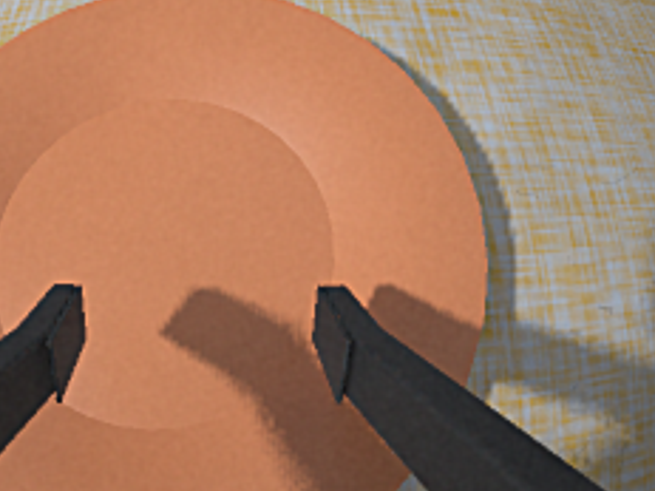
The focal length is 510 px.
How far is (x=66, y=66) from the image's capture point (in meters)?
0.140

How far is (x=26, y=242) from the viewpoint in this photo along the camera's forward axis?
0.417 feet

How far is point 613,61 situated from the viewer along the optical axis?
7.34 inches

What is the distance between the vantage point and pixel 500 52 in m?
0.178

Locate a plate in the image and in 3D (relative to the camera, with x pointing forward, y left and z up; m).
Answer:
(182, 271), at (0.131, 0.038, -0.007)

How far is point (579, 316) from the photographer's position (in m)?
0.146

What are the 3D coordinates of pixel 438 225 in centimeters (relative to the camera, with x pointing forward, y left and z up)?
(13.2, -2.9, 0.5)

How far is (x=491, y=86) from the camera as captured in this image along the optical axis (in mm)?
171

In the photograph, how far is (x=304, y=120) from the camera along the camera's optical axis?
0.483 feet

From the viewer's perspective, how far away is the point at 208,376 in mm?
123
